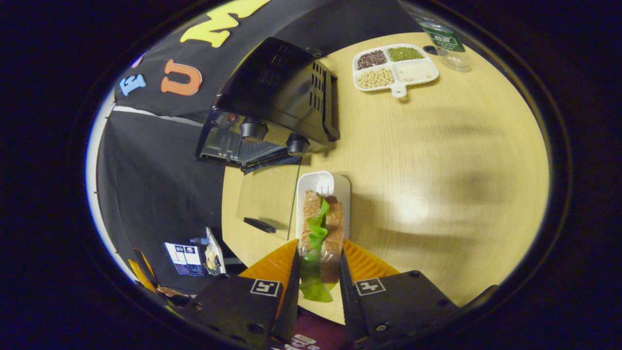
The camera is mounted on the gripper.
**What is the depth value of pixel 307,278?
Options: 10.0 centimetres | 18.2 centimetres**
10.0 centimetres

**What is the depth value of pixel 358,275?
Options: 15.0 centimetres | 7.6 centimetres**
7.6 centimetres

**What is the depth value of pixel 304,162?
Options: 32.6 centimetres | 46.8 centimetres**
32.6 centimetres

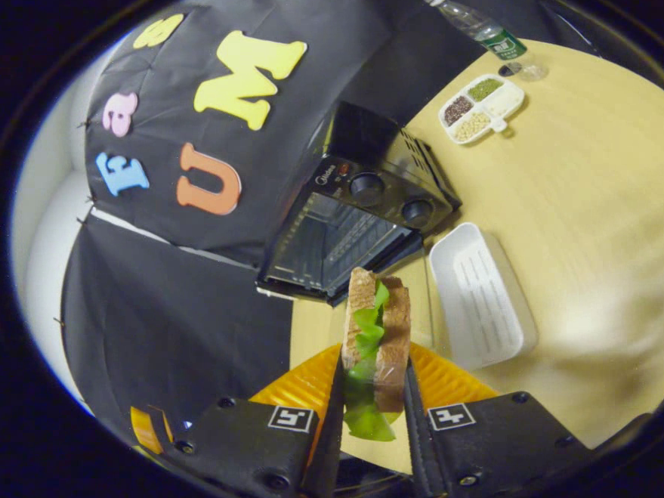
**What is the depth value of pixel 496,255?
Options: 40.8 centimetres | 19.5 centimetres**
19.5 centimetres

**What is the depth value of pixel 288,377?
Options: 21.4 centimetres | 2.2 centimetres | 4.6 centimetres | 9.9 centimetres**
9.9 centimetres

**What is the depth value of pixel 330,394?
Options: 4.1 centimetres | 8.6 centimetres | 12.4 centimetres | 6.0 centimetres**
8.6 centimetres

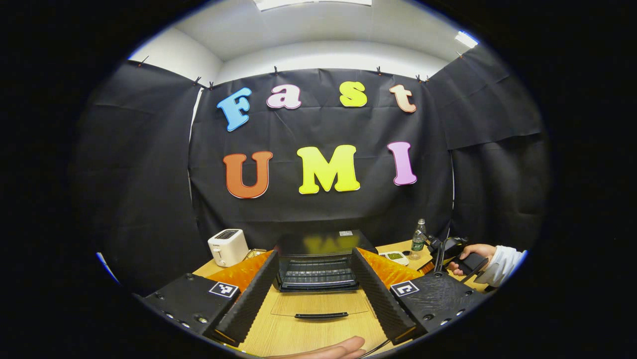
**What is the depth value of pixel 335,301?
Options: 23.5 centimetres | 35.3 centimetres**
35.3 centimetres

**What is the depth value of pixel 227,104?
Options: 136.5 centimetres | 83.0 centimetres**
83.0 centimetres

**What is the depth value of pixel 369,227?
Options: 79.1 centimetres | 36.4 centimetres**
79.1 centimetres

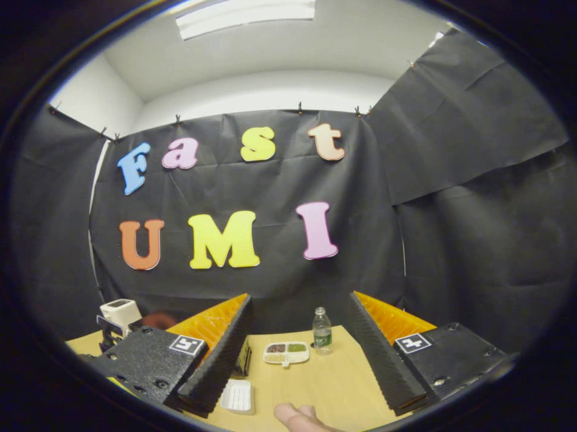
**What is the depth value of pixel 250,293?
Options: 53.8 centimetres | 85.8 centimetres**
85.8 centimetres

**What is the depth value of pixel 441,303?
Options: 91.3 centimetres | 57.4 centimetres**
57.4 centimetres

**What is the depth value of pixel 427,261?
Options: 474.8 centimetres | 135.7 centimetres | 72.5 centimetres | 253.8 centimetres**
72.5 centimetres

